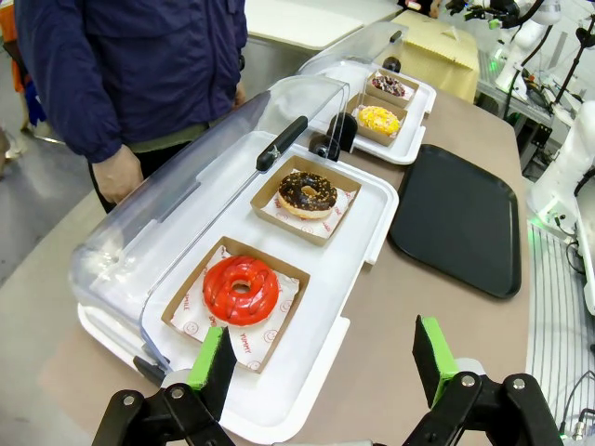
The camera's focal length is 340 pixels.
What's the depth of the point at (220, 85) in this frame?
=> 620 millimetres.
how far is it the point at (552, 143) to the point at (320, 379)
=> 2667 millimetres.
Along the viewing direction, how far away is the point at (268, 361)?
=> 371 millimetres.
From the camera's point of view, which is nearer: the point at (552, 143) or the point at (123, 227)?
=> The point at (123, 227).
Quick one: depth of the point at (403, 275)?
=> 484 millimetres.
